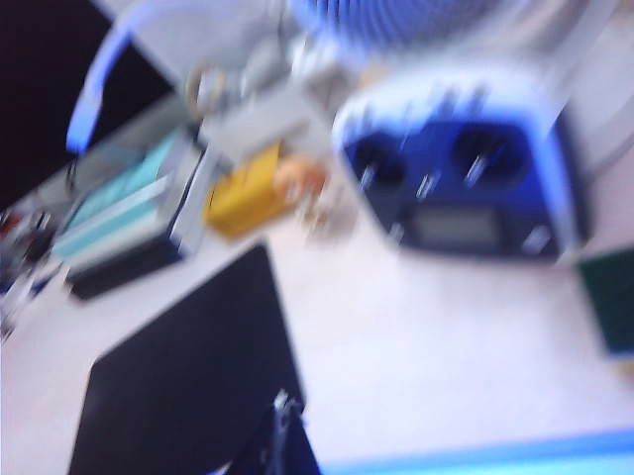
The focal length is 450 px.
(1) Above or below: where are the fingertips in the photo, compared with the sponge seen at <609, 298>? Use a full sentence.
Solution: The fingertips appear below the sponge seen at <609, 298> in the photo.
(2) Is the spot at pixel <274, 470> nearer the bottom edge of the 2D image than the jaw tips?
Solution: Yes.
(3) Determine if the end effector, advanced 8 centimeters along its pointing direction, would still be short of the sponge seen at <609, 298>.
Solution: Yes
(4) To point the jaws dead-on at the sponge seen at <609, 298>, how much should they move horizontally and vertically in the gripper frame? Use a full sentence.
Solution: In the gripper's own frame, pointing the fingers straight at the sponge seen at <609, 298> calls for a shift of 175 millimeters to the right and 89 millimeters down.
